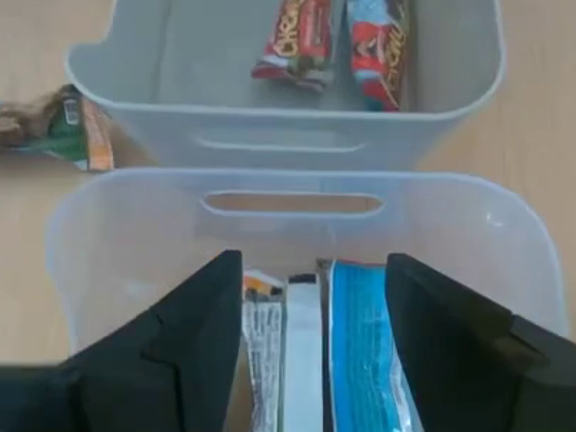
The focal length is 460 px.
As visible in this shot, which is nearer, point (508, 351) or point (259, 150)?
point (508, 351)

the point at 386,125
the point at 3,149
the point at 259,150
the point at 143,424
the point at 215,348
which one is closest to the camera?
the point at 143,424

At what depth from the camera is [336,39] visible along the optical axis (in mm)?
213

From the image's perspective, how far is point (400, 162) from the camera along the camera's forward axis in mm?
175

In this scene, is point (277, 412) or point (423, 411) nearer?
point (423, 411)

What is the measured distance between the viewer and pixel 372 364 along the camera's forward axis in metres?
0.170

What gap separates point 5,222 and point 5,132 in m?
0.041

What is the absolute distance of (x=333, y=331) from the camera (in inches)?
6.81

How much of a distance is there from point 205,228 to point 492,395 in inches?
6.06

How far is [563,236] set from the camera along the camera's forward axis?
20.7cm

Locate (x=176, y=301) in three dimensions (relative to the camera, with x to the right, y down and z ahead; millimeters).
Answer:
(-19, 14, 79)

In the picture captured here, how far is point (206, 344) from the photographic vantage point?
0.232 feet

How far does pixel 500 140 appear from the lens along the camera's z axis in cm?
22.2

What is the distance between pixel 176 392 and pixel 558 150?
222 millimetres

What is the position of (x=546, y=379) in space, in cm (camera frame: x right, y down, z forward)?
(3.2, 2.0, 5.8)

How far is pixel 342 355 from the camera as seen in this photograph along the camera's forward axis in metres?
0.170

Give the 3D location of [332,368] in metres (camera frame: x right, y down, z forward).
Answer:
(0.016, 0.054, 0.168)

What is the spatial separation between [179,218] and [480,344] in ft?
0.515

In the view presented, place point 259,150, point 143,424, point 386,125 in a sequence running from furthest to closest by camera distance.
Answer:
point 259,150 > point 386,125 > point 143,424

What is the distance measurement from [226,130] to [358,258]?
85mm

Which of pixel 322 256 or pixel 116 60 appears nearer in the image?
pixel 116 60

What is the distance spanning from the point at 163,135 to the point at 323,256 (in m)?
0.086

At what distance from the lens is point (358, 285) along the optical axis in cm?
17.8
